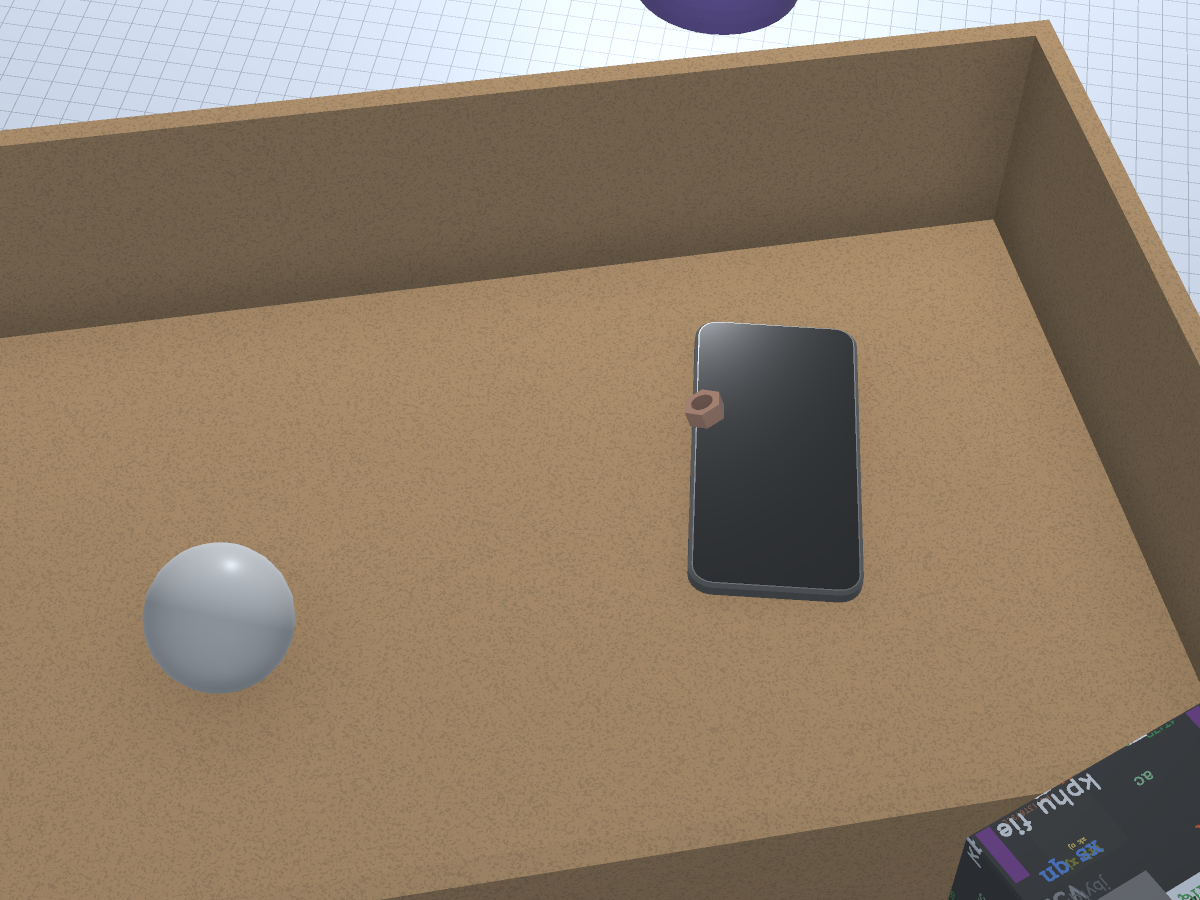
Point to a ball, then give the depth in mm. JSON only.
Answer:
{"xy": [218, 618], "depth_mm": 924}

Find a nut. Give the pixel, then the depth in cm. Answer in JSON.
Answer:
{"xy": [704, 409], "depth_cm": 105.2}

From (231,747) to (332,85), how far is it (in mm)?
410

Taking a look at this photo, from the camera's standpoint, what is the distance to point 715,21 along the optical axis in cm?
124.7

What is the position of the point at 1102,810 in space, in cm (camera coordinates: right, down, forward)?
(15.0, 10.8, 70.0)

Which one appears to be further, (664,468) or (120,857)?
(664,468)

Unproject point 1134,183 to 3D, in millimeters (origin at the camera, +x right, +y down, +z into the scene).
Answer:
(272, -136, 1192)

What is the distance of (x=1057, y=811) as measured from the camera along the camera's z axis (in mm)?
699

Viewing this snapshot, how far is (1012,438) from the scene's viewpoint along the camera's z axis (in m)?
1.074

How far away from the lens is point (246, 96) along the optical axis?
1.210 metres

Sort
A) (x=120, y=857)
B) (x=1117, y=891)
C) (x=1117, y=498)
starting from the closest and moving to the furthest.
(x=1117, y=891), (x=120, y=857), (x=1117, y=498)

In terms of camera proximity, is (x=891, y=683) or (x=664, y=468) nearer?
(x=891, y=683)

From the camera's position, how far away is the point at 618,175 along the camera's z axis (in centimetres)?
109.2

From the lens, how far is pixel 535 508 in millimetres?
1036

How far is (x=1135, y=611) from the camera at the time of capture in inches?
39.84

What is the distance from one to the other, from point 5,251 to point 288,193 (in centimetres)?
12.9

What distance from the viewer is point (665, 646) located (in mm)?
990

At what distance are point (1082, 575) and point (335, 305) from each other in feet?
1.210

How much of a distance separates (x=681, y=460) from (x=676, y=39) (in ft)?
0.974
